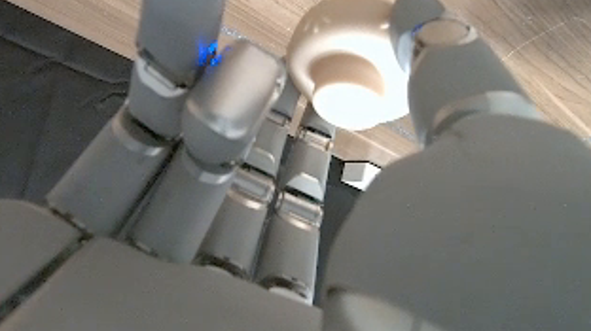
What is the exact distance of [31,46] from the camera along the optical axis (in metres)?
0.599

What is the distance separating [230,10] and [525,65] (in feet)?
1.025

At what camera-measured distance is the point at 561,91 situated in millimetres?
485

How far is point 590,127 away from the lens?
548 millimetres

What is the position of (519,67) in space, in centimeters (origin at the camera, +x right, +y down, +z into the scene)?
(22.5, -9.3, 45.5)

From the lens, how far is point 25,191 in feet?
1.920

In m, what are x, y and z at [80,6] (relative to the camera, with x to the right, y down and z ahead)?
(-0.292, -0.199, 0.544)

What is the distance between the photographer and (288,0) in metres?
0.432

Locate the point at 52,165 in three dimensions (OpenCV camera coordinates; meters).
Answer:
(-0.373, 0.000, 0.611)

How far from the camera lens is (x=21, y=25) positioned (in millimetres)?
593

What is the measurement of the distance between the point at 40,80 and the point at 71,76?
0.044 m

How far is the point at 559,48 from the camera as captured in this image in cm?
41.3

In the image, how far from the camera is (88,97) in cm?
64.9

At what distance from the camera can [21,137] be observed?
587 millimetres
